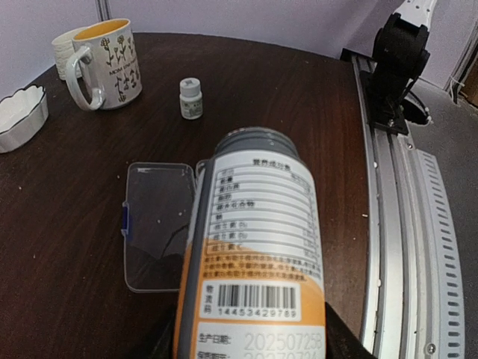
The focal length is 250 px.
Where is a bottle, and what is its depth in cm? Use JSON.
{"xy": [252, 302], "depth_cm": 6.1}
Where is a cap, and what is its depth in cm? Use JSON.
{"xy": [190, 86], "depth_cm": 28.6}
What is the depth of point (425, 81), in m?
0.50
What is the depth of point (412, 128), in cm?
35.5
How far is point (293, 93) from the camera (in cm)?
38.0
